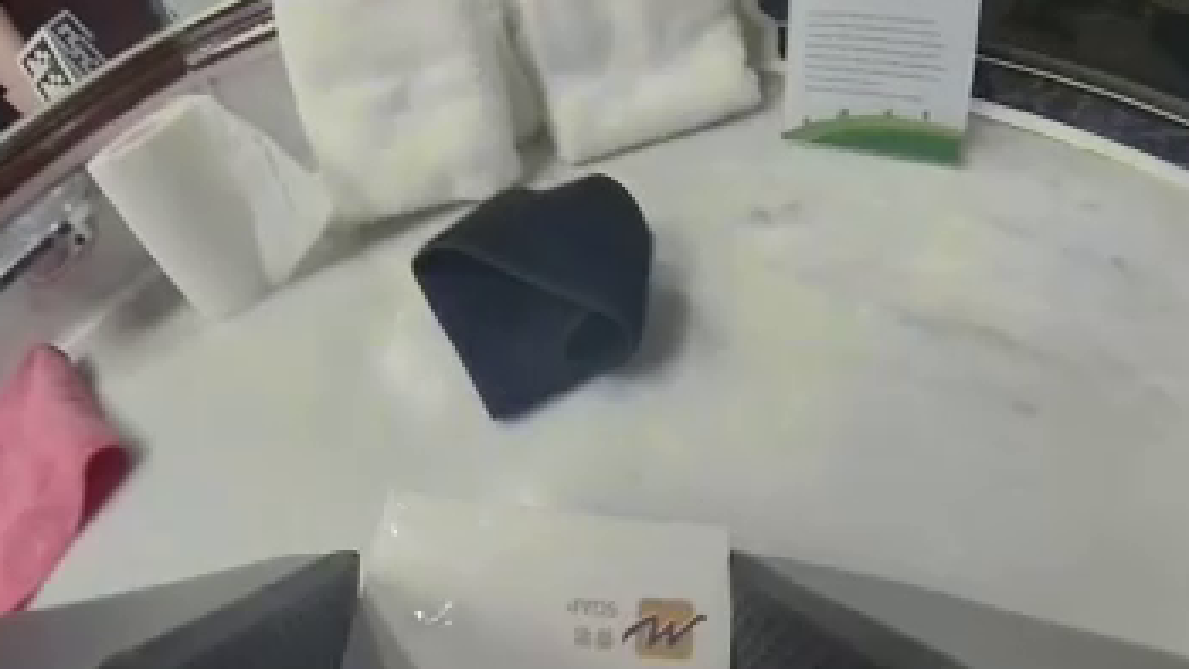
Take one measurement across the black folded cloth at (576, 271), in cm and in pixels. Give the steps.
Physical span ≈ 8.3 cm
Edge pixels: (449, 337), (651, 233)
Span in the image = √((651 − 449)² + (337 − 233)²) = 227 px
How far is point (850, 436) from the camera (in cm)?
13.5
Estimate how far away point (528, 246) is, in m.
0.175
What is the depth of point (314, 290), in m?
0.253
